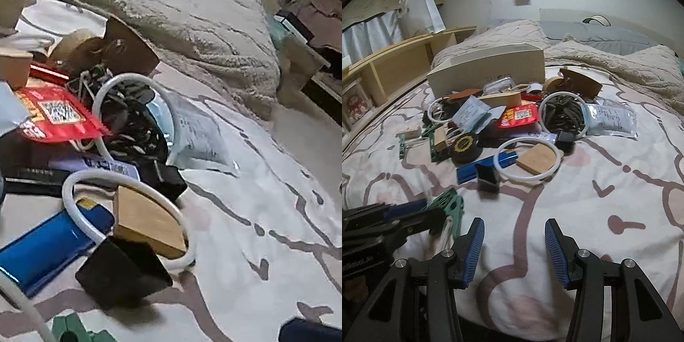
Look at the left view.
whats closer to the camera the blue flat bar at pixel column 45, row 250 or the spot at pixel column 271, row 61 blue flat bar at pixel column 45, row 250
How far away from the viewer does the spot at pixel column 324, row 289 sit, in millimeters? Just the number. 290
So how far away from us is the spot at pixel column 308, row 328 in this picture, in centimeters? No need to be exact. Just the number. 17
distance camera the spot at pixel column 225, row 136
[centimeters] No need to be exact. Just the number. 48
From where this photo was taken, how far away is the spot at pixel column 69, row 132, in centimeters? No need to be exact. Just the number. 24
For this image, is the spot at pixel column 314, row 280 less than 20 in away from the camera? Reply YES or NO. YES.
